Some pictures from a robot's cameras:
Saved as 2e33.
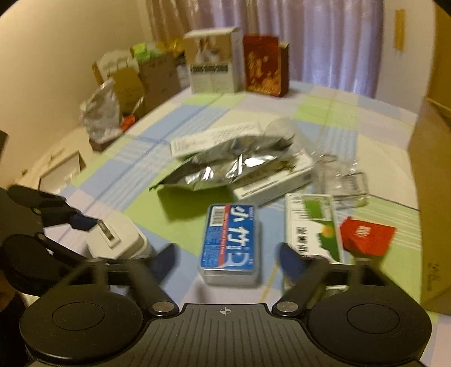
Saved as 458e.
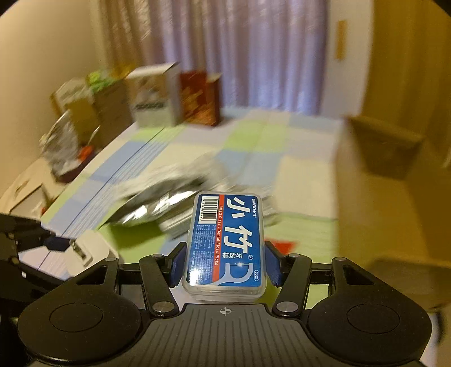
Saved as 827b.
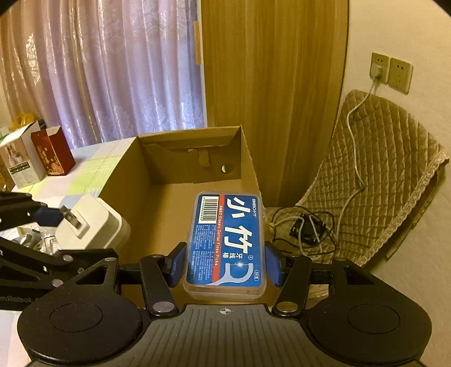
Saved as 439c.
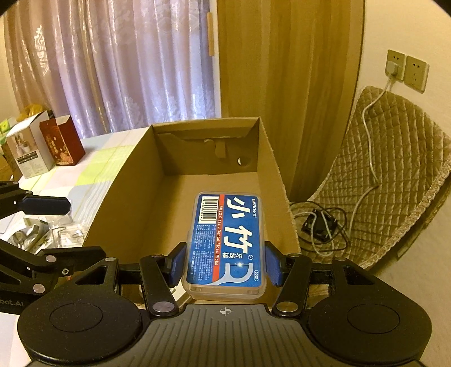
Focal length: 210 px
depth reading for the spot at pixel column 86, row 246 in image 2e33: 24 centimetres.
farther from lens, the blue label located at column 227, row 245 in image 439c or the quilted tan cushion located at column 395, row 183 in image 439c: The quilted tan cushion.
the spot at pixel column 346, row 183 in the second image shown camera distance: 28 centimetres.
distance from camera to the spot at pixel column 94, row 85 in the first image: 129 centimetres.
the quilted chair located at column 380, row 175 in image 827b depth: 44 centimetres.
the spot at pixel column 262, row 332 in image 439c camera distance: 5 centimetres.
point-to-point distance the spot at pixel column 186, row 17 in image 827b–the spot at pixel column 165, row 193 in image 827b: 125 centimetres.
